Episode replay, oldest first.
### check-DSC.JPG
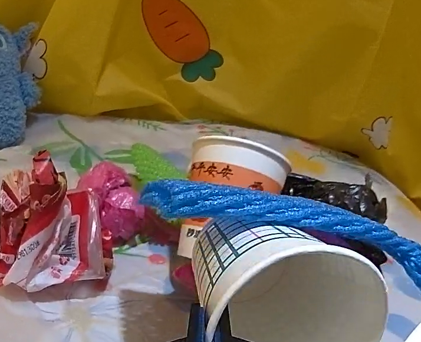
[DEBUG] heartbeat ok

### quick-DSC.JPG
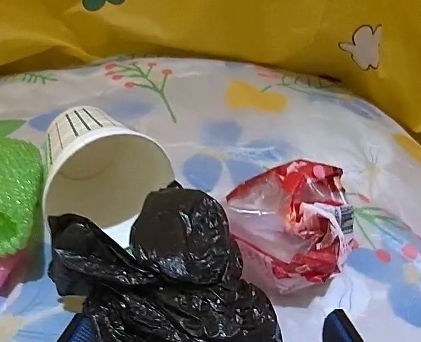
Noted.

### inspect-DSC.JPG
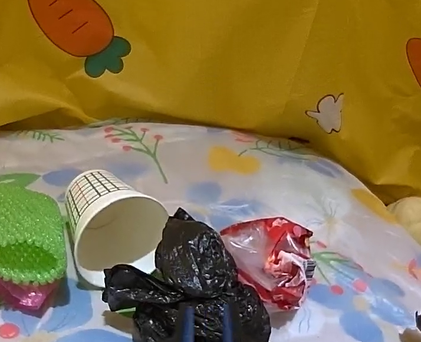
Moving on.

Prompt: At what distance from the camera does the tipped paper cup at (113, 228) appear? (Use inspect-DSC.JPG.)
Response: It's 9 inches away.

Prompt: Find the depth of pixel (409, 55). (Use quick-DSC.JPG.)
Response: 17 inches or so.

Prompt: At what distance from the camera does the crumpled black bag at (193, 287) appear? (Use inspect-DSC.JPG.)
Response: The crumpled black bag at (193, 287) sits about 6 inches away.

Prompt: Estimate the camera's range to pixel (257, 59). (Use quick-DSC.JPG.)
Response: It's 16 inches away.

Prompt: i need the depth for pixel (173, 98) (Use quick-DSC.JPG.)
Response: Close to 13 inches.

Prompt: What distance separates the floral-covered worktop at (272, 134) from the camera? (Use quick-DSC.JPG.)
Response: I'd say 12 inches.

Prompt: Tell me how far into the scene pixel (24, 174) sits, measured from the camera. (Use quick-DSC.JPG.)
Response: 7 inches or so.

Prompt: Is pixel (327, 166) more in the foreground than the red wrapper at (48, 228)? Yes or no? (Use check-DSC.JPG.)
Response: no

